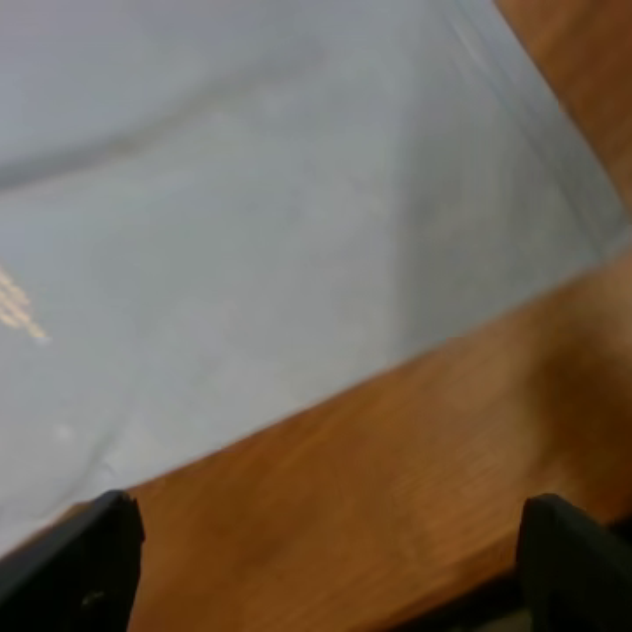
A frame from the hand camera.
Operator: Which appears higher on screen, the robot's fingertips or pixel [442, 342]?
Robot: Pixel [442, 342].
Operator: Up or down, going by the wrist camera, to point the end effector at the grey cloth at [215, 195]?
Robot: Up.
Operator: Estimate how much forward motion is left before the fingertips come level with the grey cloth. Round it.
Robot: Approximately 0.17 meters.
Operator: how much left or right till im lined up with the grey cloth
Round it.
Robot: Left: 0.05 meters.
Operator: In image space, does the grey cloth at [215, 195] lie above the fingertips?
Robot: Yes.
